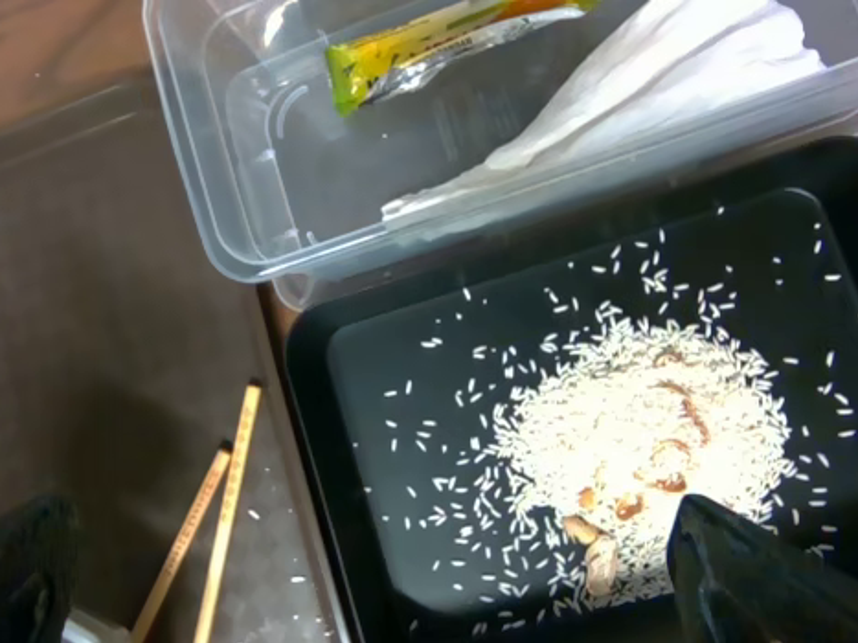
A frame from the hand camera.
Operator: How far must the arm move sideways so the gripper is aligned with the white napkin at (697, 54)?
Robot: right: 15.1 cm
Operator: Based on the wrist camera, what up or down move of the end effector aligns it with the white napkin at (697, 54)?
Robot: up: 7.3 cm
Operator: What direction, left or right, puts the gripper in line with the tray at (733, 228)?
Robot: right
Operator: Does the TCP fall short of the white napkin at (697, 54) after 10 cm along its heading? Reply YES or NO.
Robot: YES
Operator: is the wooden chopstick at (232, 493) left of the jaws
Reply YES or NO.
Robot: YES
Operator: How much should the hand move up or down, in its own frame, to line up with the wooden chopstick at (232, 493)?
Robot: down: 14.1 cm
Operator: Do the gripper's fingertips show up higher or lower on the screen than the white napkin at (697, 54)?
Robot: lower
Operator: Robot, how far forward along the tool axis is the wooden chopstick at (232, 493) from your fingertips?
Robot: 18.1 cm
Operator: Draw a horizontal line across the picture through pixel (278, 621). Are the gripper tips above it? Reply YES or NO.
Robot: YES
